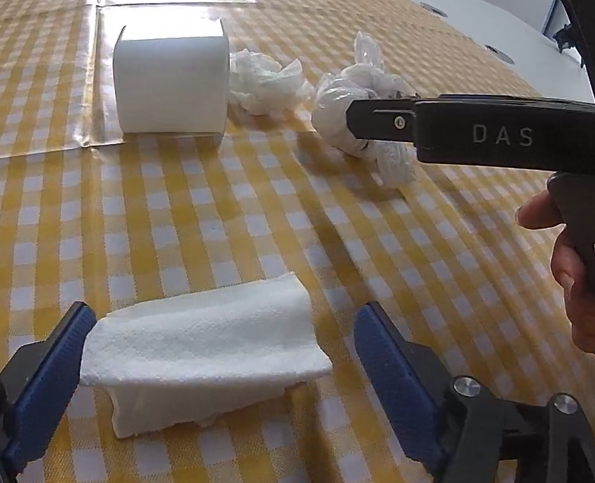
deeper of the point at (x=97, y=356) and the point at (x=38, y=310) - The point at (x=38, y=310)
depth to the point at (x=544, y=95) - 50.2 cm
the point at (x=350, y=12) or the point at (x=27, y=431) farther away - The point at (x=350, y=12)
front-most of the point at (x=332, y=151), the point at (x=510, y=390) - The point at (x=510, y=390)
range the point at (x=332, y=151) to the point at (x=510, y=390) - 17.0 cm
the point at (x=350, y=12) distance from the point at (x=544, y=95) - 34.3 cm
